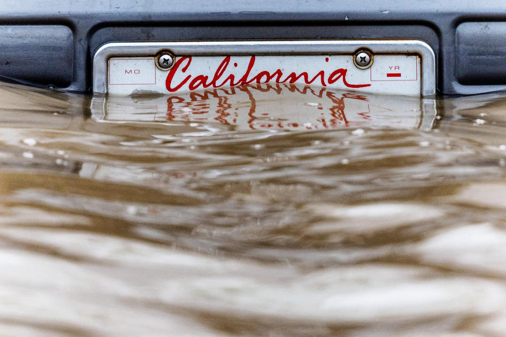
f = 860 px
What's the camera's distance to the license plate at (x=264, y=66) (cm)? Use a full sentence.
The license plate at (x=264, y=66) has a depth from the camera of 77.5 centimeters.
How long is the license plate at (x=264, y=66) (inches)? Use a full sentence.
The actual length of the license plate at (x=264, y=66) is close to 12.1 inches.
